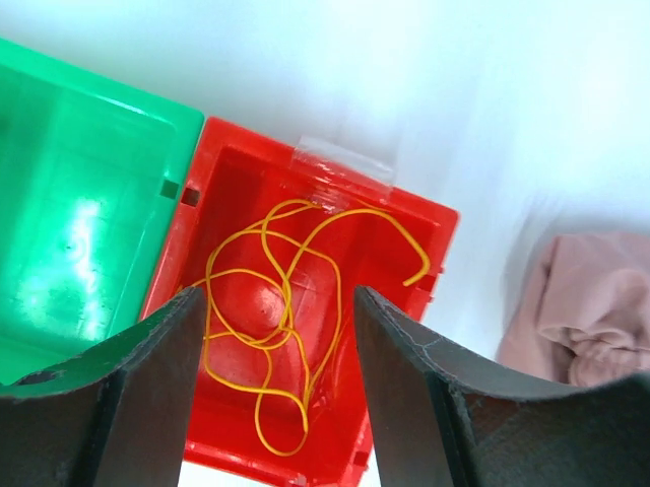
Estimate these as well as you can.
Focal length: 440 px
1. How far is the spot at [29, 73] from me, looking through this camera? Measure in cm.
It's roughly 16.2 centimetres from the lens.
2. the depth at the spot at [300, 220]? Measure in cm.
Around 26.3 centimetres.
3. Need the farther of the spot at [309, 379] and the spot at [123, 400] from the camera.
The spot at [309, 379].
